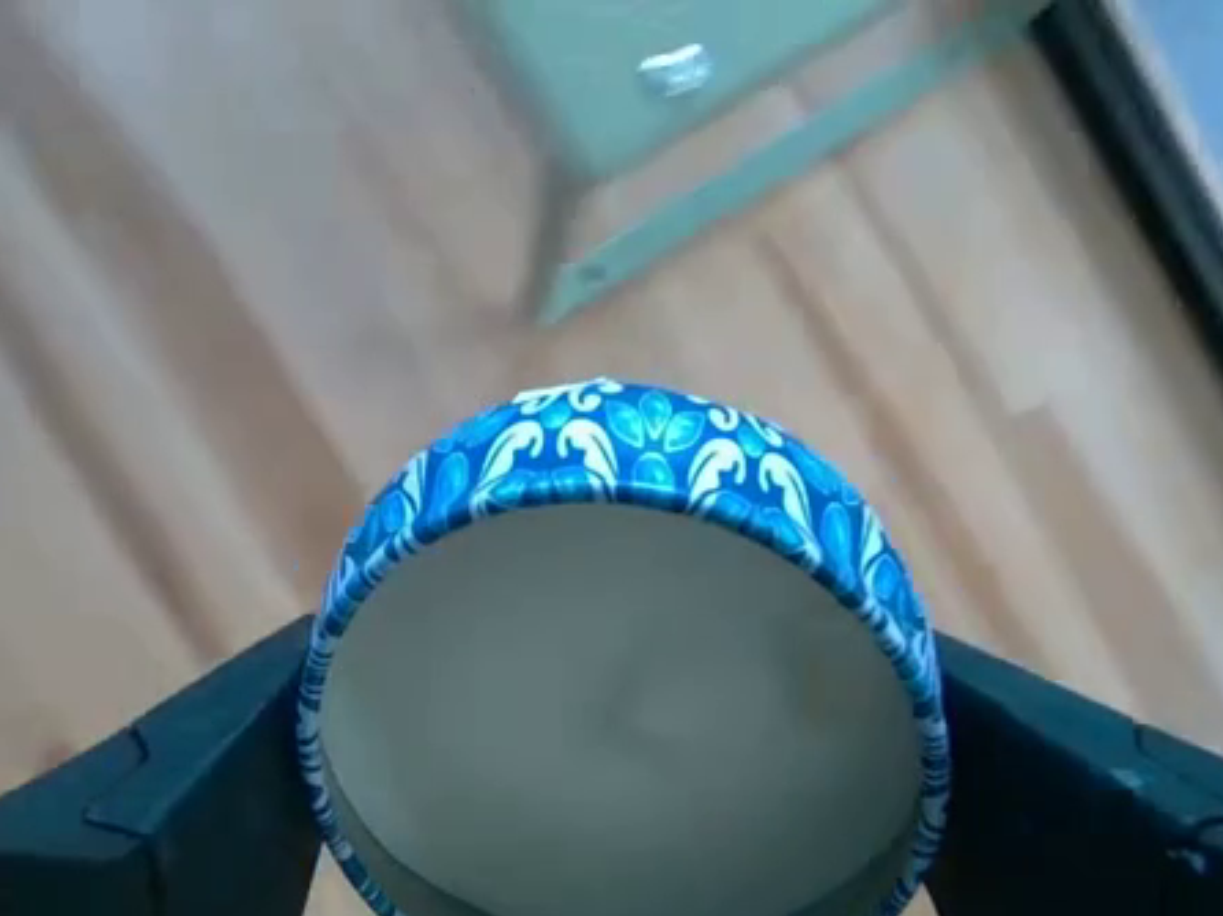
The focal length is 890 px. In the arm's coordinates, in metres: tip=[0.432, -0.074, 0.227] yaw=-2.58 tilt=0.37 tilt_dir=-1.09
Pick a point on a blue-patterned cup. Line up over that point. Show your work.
Blue-patterned cup: at (623, 752)
Going straight down, the gripper lands at: (621, 647)
Gap right in the picture: about -0.001 m
Gap up in the picture: about -0.010 m
Picture right, in the arm's axes = (cos(yaw), sin(yaw)) = (cos(-2.58), sin(-2.58)) = (-0.846, -0.533)
Picture up, in the arm's axes = (-sin(yaw), cos(yaw)) = (0.533, -0.846)
Move = gap right * picture right + gap up * picture up = -0.001 * (-0.846, -0.533) + (-0.010) * (0.533, -0.846) = (-0.004, 0.009) m
New position = tip + move = (0.432, -0.074) + (-0.004, 0.009) = (0.428, -0.065) m
Length of the move = sqrt((-0.004)^2 + 0.009^2) = 0.010 m
Lined up to begin with (within 0.02 m)? 0.010 < 0.02, so yes
